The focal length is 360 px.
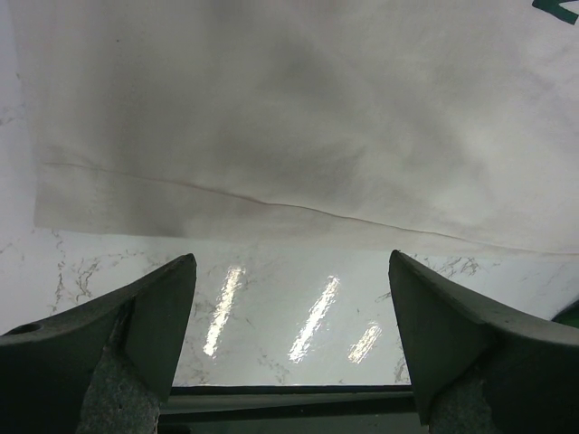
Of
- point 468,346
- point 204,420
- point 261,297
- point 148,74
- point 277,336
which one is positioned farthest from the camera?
point 204,420

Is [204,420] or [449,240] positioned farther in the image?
[204,420]

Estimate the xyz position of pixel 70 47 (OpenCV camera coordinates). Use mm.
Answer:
(-75, -57, 117)

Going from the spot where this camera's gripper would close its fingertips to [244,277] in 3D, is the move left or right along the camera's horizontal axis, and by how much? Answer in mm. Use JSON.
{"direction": "left", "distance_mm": 25}

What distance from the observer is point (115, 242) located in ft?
0.530

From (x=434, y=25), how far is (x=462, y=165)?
7.3cm

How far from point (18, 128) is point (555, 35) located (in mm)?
223

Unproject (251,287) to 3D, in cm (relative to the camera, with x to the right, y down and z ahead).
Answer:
(-2.4, 3.9, 19.7)

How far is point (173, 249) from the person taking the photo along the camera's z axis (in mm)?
171

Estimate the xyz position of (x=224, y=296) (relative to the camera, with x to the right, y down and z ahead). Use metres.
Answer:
(-0.039, 0.043, 0.196)

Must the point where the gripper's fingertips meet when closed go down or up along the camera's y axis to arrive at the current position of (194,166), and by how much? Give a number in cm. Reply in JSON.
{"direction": "up", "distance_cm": 4.0}

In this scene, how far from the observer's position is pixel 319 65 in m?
0.140

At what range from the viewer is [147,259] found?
170mm

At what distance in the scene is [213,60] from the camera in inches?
5.10

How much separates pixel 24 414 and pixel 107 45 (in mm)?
111

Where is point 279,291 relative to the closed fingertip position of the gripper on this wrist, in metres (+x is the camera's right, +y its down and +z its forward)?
(-0.007, 0.023, 0.054)

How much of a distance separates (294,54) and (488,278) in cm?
20.4

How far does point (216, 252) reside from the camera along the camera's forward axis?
7.01 inches

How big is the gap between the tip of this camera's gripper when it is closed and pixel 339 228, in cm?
4.9

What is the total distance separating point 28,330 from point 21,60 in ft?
0.306

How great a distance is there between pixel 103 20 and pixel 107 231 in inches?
3.34

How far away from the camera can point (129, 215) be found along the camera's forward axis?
0.507 ft

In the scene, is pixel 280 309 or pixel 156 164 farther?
pixel 280 309

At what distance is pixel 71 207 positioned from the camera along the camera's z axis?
14.6 cm

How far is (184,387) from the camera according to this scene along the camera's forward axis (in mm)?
231

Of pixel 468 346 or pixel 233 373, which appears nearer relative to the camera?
pixel 468 346

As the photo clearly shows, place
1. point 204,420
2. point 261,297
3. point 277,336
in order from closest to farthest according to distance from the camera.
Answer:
point 261,297 < point 277,336 < point 204,420
